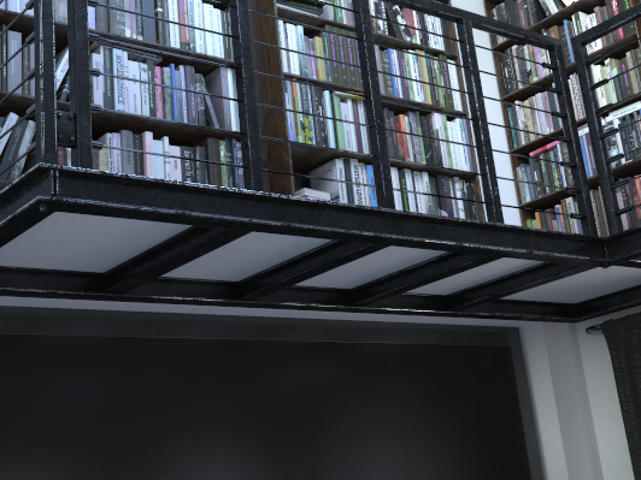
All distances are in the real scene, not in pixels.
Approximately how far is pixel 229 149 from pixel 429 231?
85 centimetres

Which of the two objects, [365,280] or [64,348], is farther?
[365,280]

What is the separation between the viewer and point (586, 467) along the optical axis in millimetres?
4998

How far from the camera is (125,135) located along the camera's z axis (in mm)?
3617

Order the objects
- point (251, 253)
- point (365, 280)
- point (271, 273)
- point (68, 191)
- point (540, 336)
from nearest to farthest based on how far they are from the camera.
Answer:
point (68, 191) → point (251, 253) → point (271, 273) → point (365, 280) → point (540, 336)

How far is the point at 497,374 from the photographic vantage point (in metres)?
4.97

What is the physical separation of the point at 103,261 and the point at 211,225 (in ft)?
2.23

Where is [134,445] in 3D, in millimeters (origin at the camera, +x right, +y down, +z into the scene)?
(-635, 701, 3760)

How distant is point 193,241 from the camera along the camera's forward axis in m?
3.26

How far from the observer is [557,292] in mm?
4845

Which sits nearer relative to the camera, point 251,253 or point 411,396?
point 251,253

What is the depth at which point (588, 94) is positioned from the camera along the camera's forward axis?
162 inches

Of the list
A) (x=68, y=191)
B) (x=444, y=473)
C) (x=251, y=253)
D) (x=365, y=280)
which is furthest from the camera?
(x=444, y=473)

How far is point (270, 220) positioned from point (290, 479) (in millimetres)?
1462

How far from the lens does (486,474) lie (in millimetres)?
4754

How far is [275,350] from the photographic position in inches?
167

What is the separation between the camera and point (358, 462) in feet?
14.2

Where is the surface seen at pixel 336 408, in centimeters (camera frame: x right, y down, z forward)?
(7, 67, 434)

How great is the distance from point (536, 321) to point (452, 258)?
1.34m

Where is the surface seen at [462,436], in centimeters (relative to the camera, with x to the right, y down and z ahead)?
(62, 86, 473)

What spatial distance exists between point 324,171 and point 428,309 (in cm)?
78

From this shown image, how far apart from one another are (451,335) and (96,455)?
1.80 m
